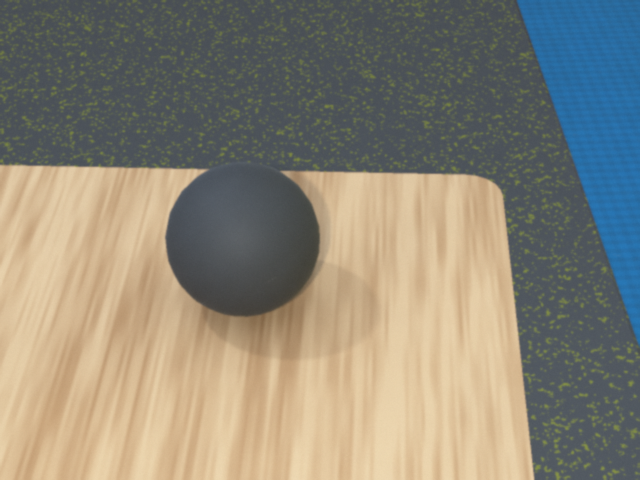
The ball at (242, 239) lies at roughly 431 mm from the camera.
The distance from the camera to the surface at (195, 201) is 440 mm.
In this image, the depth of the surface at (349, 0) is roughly 669 mm.
